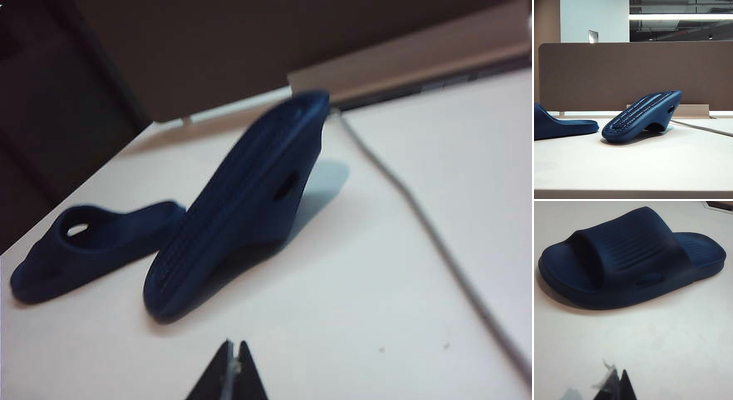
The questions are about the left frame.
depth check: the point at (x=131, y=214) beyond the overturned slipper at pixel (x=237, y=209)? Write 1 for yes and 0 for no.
1
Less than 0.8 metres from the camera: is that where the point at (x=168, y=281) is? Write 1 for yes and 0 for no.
1
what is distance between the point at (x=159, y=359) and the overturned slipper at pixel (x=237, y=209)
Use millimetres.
Straight line: 153 millimetres.
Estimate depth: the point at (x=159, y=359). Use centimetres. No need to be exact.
About 35 centimetres.
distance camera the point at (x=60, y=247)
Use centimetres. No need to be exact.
Roughly 49 centimetres.
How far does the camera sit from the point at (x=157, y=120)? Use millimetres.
About 946 millimetres from the camera.
